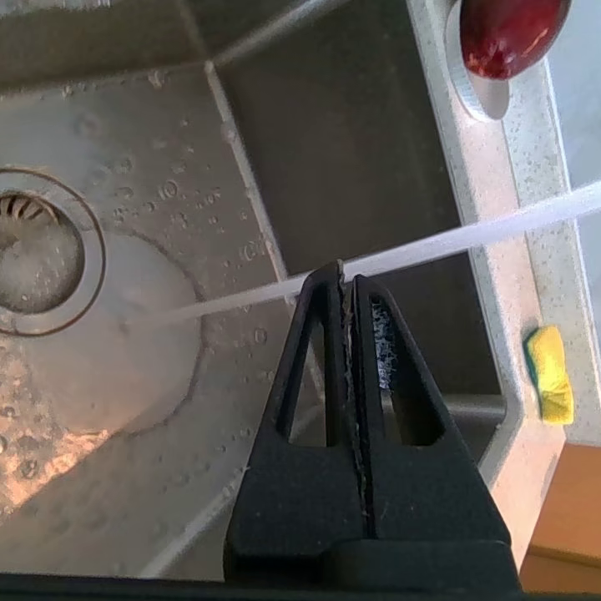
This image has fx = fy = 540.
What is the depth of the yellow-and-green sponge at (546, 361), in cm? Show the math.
Physical size ≈ 10.1 cm
Endpoints: (539, 327), (559, 425)
Size in pixels = sqrt((559 - 539)^2 + (425 - 327)^2) = 100 px
Depth = focal length * physical size / size in pixels = 540 * 10.1 / 100 = 54.5 cm
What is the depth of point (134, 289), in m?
0.443
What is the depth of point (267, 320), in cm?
56.0
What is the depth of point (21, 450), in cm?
35.0
